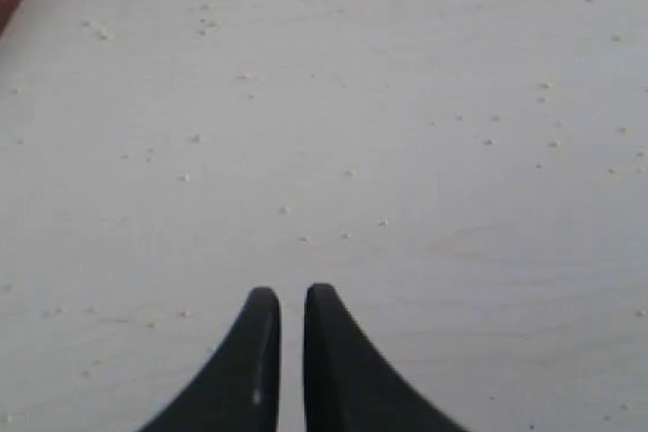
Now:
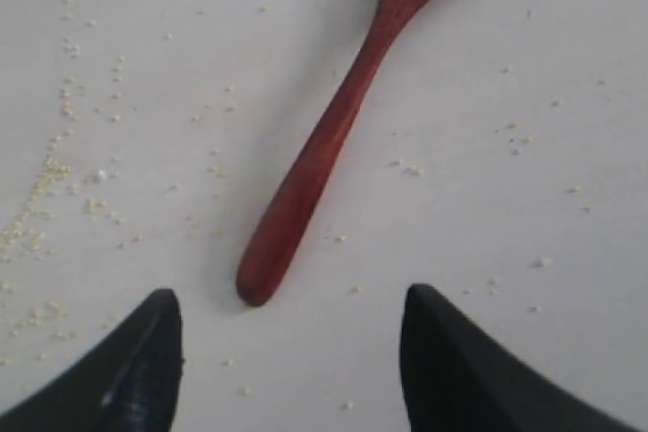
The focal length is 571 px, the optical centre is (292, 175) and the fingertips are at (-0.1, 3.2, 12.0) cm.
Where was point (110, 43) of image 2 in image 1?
out of view
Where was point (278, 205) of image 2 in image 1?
out of view
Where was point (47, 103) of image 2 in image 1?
out of view
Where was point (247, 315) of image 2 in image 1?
out of view
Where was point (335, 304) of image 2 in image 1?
out of view
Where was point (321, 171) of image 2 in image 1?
out of view
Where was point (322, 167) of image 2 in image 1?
[1, 13]
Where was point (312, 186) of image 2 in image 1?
out of view
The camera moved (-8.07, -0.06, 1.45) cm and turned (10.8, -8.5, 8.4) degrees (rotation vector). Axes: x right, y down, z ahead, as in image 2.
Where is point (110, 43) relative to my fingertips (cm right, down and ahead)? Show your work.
Match in image 1: out of view, so can't triangulate
Estimated depth ≈ 21.7 cm
Right of the camera = (x − centre x) × depth ÷ focal length = (110 − 292) × 21.7 ÷ 571 = -6.9 cm
Down from the camera = (y − centre y) × depth ÷ focal length = (43 − 175) × 21.7 ÷ 571 = -5.0 cm
From the fingertips = (right, down, depth) − fingertips = (-6.9, -5.0, 21.7) − (-0.1, 3.2, 12.0) = (-6.8, -8.2, 9.7) cm
Between the fingers? no
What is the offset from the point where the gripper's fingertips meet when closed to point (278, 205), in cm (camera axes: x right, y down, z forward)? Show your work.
Match in image 1: out of view, so can't triangulate
Estimated depth ≈ 19.4 cm
Right of the camera = (x − centre x) × depth ÷ focal length = (278 − 292) × 19.4 ÷ 571 = -0.5 cm
Down from the camera = (y − centre y) × depth ÷ focal length = (205 − 175) × 19.4 ÷ 571 = 1.0 cm
From the fingertips = (right, down, depth) − fingertips = (-0.5, 1.0, 19.4) − (-0.1, 3.2, 12.0) = (-0.4, -2.2, 7.4) cm
Between the fingers? no
